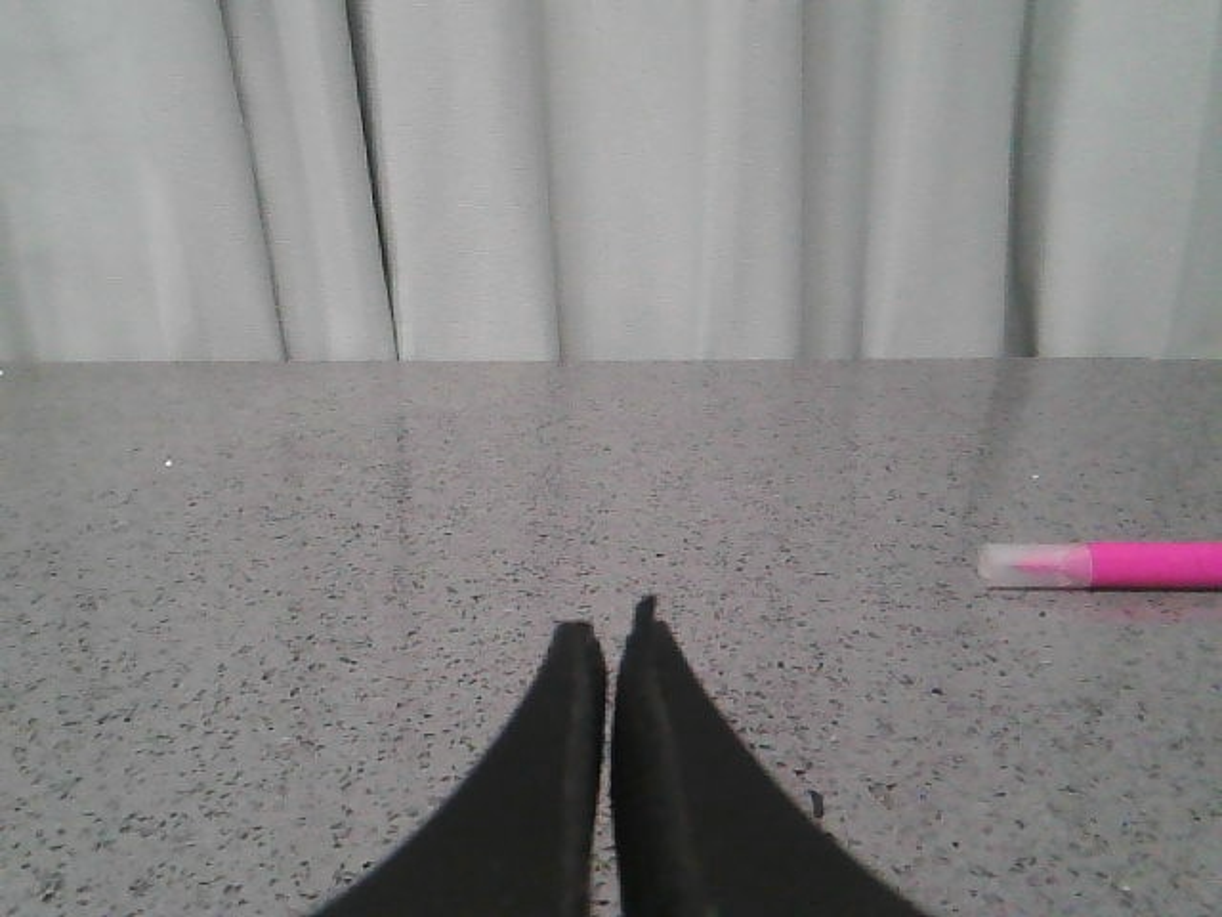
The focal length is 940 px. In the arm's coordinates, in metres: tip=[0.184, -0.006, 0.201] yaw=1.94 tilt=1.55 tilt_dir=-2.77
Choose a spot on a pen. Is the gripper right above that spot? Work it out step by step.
Pen: pixel (1096, 564)
Where the gripper would land: below the picture
Offset right in the picture ~ 0.166 m
Offset up in the picture ~ 0.192 m
Picture right, in the arm's axes = (cos(yaw), sin(yaw)) = (cos(1.94), sin(1.94)) = (-0.361, 0.933)
Picture up, in the arm's axes = (-sin(yaw), cos(yaw)) = (-0.933, -0.361)
Move = offset right * picture right + offset up * picture up = 0.166 * (-0.361, 0.933) + 0.192 * (-0.933, -0.361) = (-0.239, 0.086) m
New position = tip + move = (0.184, -0.006) + (-0.239, 0.086) = (-0.055, 0.080) m
Length of the move = sqrt((-0.239)**2 + 0.086**2) = 0.254 m
Lined up (within 0.02 m)? 0.254 >= 0.02, so no
